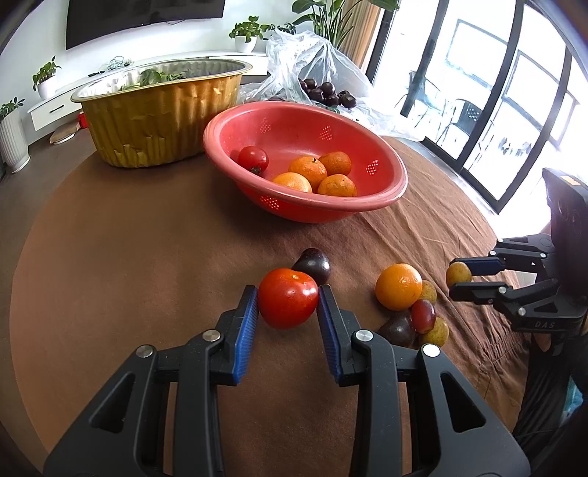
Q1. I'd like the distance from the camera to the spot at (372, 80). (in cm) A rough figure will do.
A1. The spot at (372, 80) lies at roughly 201 cm from the camera.

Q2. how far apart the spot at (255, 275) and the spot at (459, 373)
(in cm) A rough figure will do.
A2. Measured point to point, the spot at (255, 275) and the spot at (459, 373) are 14 cm apart.

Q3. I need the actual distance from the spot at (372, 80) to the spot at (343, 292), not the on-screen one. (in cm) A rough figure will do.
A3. Measured in 3D, the distance from the spot at (372, 80) to the spot at (343, 292) is 274 cm.

